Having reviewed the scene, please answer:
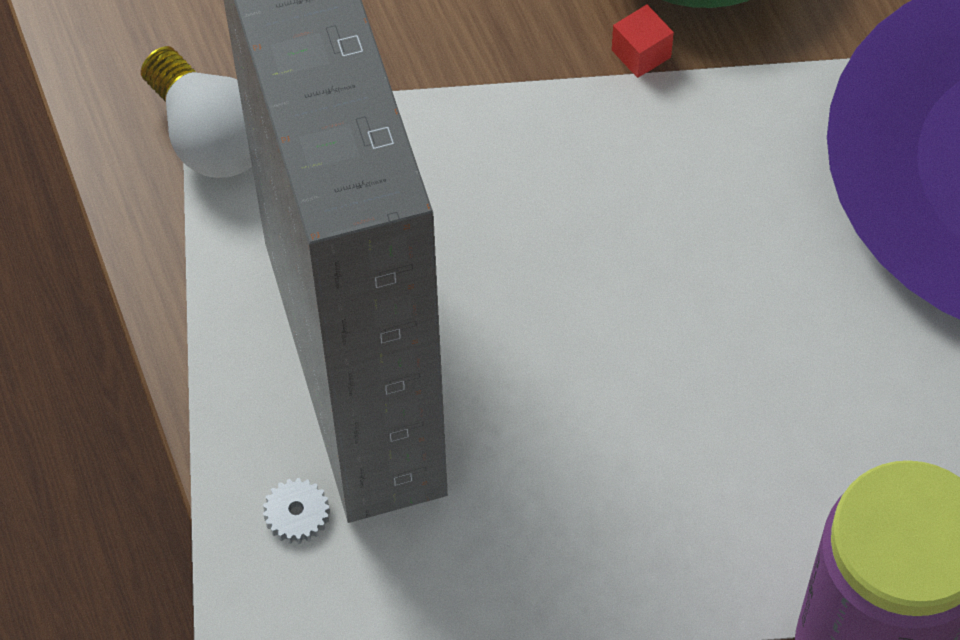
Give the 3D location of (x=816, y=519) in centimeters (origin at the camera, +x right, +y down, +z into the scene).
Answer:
(18.0, 10.7, 127.7)

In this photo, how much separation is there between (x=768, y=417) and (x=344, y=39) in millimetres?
365

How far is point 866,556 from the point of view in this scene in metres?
1.104

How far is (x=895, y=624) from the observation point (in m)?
1.108

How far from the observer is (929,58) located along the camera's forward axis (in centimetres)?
141.0

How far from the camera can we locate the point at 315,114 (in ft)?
3.469

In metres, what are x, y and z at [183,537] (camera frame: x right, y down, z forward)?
(-0.260, 0.191, 2.094)

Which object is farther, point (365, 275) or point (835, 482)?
point (835, 482)

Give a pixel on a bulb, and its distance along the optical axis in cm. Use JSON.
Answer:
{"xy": [200, 114], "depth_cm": 134.1}

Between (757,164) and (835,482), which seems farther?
(757,164)

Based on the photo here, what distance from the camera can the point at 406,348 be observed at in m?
1.130

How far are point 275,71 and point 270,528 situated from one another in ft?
1.001

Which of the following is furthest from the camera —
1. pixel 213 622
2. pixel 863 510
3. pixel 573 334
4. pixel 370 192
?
pixel 573 334

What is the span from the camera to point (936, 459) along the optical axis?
1293 millimetres

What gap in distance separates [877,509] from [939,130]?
0.351 metres

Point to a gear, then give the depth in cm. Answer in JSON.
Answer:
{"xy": [302, 521], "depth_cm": 127.1}

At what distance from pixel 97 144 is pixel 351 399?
0.324m

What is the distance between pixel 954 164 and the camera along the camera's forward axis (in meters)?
1.381

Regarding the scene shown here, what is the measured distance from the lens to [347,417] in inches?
46.17
